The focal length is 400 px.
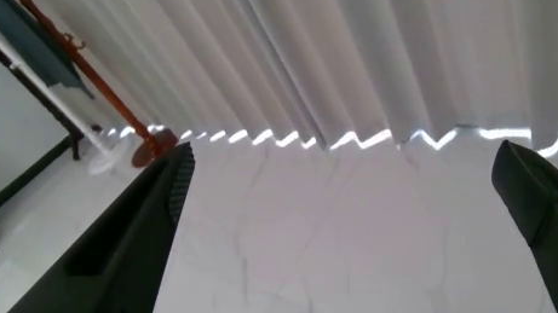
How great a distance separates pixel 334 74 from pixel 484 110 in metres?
0.59

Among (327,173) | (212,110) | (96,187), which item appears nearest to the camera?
(327,173)

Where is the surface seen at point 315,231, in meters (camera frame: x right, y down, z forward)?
(0.145, 0.297, 1.533)

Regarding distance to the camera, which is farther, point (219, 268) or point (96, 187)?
point (96, 187)

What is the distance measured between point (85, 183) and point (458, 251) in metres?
2.54

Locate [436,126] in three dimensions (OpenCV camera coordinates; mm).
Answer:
(629, -120, 1522)

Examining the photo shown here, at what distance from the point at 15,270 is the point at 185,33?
5.669ft

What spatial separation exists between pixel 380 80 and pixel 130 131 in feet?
7.08

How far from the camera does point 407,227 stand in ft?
4.40

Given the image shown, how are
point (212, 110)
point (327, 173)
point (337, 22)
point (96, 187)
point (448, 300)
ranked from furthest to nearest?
1. point (96, 187)
2. point (212, 110)
3. point (327, 173)
4. point (337, 22)
5. point (448, 300)

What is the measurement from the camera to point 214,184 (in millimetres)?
2108

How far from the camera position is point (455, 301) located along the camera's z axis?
42.52 inches

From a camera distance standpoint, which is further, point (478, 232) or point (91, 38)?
point (91, 38)

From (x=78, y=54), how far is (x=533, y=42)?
232.5cm

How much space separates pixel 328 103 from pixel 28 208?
247.4 cm

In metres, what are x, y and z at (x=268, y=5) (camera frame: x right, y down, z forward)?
(-0.038, -0.567, 1.492)

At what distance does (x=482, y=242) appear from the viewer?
1171 mm

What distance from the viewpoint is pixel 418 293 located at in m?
1.15

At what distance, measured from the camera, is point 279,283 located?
1.42 metres

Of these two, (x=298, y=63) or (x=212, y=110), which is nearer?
(x=298, y=63)

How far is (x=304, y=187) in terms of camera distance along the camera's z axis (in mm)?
1752

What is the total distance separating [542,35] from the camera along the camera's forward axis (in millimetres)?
1058

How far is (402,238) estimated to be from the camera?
51.98 inches
